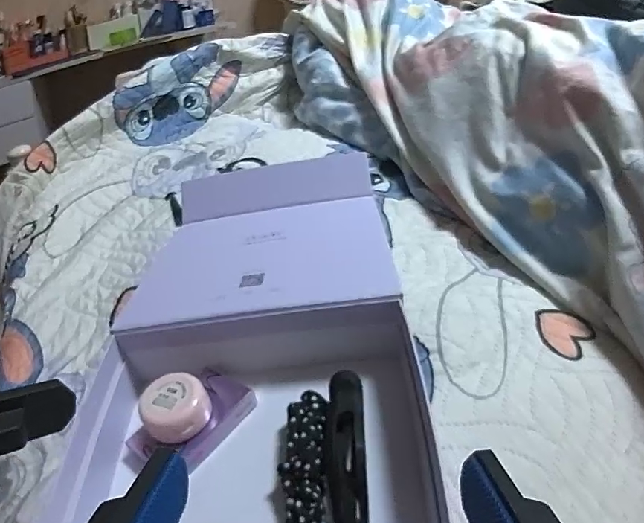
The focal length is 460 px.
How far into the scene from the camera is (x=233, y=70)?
79.6 cm

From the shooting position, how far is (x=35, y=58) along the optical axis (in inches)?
53.95

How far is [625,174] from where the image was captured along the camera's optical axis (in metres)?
0.329

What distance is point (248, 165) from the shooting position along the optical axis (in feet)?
2.007

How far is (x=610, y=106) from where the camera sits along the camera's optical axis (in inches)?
13.61

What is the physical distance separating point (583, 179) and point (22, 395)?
1.416 ft

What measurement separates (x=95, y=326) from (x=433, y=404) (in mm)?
312

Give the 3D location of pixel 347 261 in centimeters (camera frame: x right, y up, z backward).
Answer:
(2.0, 0.0, -36.5)

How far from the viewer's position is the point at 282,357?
0.336 m

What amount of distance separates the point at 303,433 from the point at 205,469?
76 millimetres

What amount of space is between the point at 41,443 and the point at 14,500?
0.053 m

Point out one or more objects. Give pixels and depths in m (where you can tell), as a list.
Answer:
- black dotted scrunchie (301,471): 0.241 m
- open lilac box (427,493)
- quilted Stitch bedspread (520,389): 0.296 m
- black hair clip (351,471): 0.235 m
- round pink jar (172,405): 0.277 m
- small purple case (227,411): 0.295 m

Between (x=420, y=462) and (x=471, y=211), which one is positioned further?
(x=471, y=211)

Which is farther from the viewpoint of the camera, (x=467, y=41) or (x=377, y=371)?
(x=467, y=41)

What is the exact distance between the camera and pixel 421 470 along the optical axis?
0.247 meters

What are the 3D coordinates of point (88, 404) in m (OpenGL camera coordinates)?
(-0.160, -0.092, -0.273)

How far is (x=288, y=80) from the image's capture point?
81.4cm

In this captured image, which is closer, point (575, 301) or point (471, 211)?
point (575, 301)
